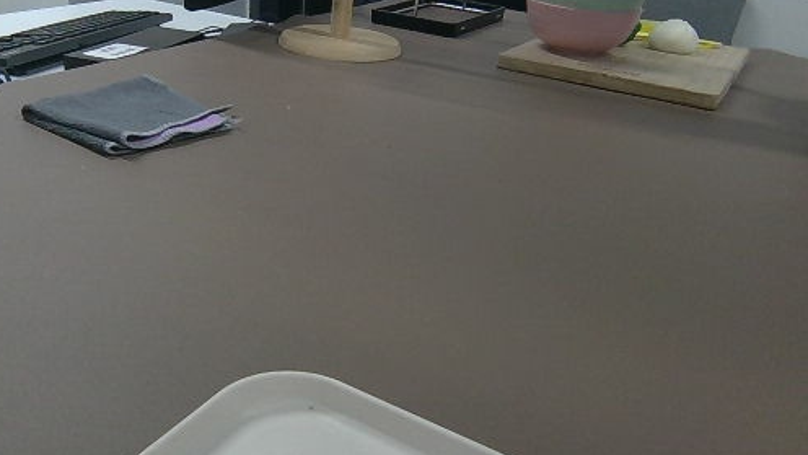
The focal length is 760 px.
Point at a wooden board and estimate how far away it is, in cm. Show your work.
Position in the image: (698, 79)
Edges: (498, 65), (734, 78)
Size in the image = √((734 - 498)² + (78 - 65)²) = 236 px
Physical size ≈ 26.4 cm
Depth = focal length · physical size / size in the image = 760 · 26.4 / 236 = 85.0 cm
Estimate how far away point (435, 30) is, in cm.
104.7
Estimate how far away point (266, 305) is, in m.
0.373
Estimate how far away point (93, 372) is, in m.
0.315
